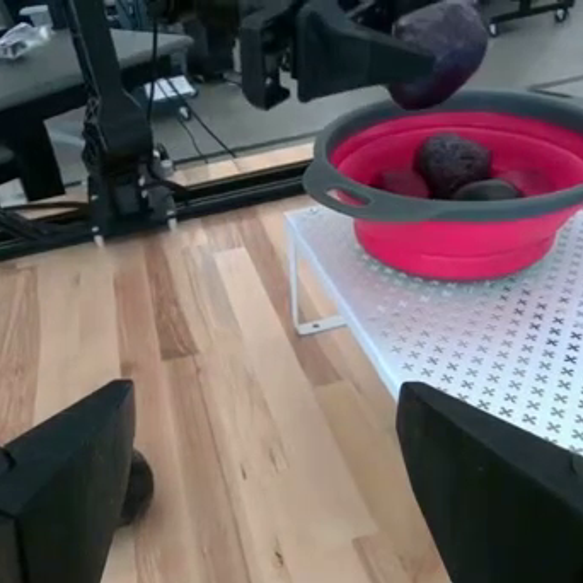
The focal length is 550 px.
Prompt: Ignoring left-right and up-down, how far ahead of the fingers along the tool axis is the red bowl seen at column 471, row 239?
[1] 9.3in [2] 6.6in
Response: 1

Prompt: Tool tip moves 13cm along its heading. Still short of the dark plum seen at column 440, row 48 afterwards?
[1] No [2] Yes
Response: 2

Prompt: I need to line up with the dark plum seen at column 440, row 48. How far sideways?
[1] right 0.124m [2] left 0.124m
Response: 1

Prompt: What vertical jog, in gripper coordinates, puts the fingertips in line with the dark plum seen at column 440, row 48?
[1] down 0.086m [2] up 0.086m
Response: 2

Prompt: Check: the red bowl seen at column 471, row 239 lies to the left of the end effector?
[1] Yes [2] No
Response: 2

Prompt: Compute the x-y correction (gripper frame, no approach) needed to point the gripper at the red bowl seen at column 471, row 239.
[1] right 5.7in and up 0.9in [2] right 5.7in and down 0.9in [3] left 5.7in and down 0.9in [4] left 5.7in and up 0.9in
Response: 2

